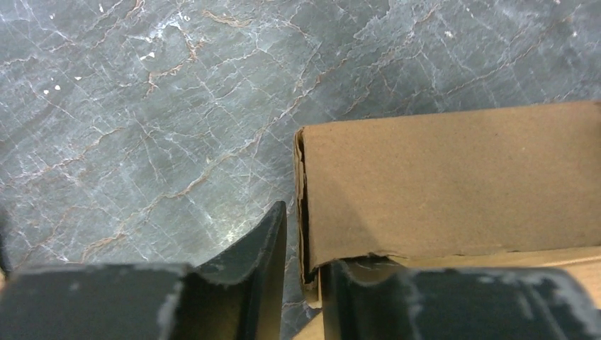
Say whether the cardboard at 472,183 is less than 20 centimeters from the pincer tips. Yes.
